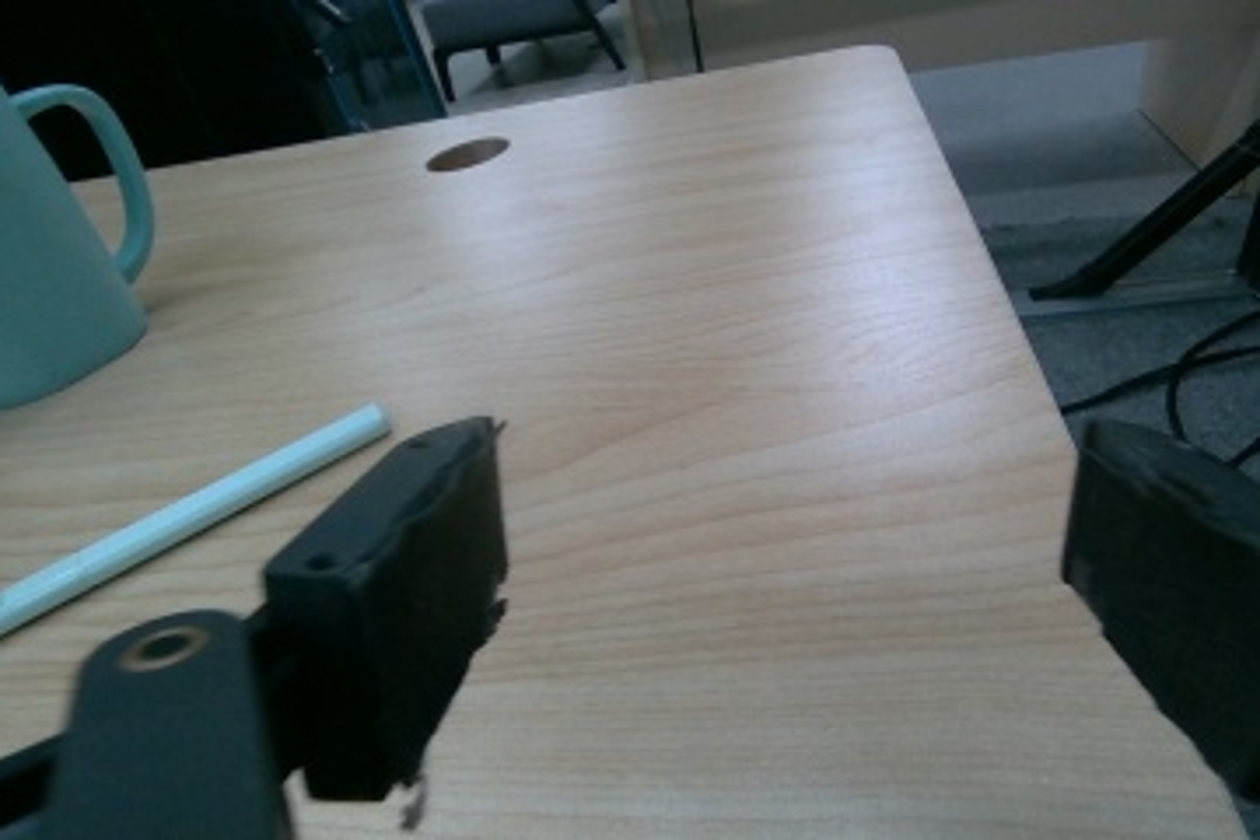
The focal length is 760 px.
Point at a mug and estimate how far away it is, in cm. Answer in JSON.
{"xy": [61, 309], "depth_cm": 28.9}
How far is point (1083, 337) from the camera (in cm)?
123.1
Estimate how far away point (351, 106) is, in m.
1.59
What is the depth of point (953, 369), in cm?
20.9
